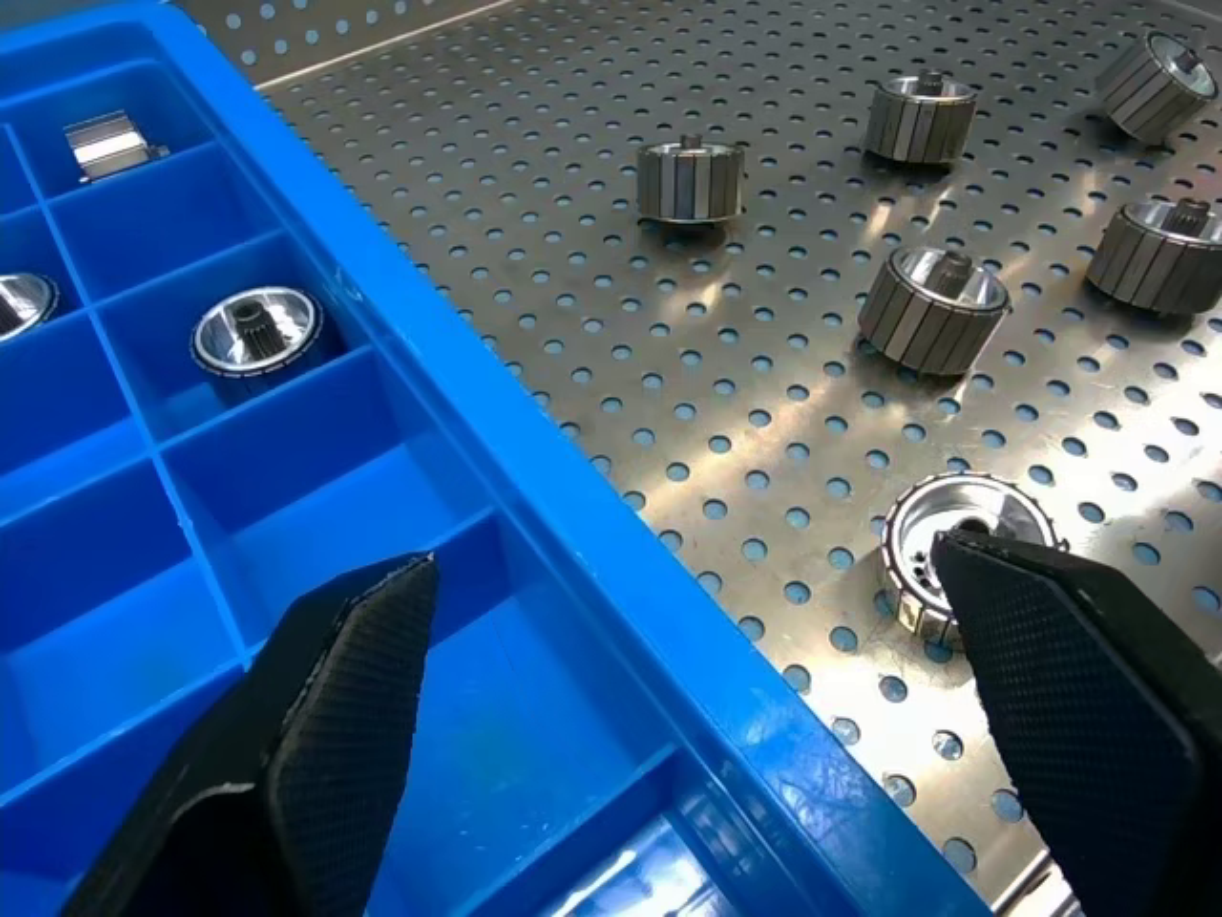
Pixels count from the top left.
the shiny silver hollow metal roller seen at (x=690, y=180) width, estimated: 0.040 meters.
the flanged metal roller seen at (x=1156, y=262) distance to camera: 0.247 meters.
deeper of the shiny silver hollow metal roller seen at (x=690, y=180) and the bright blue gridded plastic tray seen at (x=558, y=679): The shiny silver hollow metal roller.
